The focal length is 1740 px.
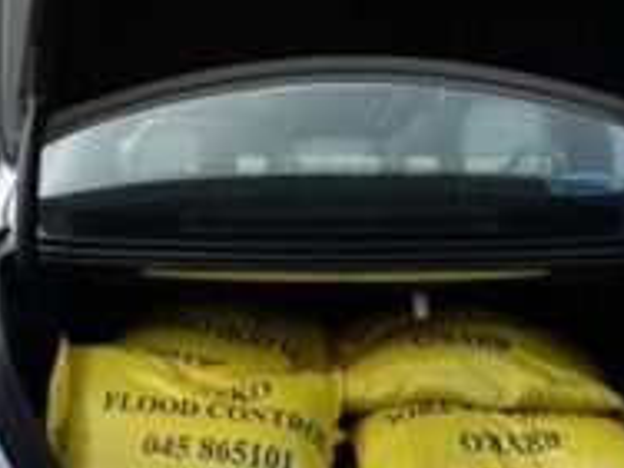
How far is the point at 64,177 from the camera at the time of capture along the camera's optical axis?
3394mm

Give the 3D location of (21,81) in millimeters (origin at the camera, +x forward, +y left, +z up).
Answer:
(3535, 590, 314)

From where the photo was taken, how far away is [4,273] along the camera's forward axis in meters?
3.23

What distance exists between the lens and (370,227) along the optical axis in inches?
129

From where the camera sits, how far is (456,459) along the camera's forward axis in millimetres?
3209

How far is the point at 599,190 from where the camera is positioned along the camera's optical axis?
11.1ft

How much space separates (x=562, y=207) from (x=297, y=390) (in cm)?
60

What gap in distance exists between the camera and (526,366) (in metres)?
3.41

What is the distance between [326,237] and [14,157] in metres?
0.71

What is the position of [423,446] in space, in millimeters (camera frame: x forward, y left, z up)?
(3247, -203, -391)

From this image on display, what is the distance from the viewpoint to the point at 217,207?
3295 millimetres

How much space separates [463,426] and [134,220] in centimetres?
72

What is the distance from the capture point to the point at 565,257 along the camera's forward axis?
3240 mm

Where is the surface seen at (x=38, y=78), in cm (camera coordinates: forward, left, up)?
(357, 56, 32)

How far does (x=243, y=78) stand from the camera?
143 inches
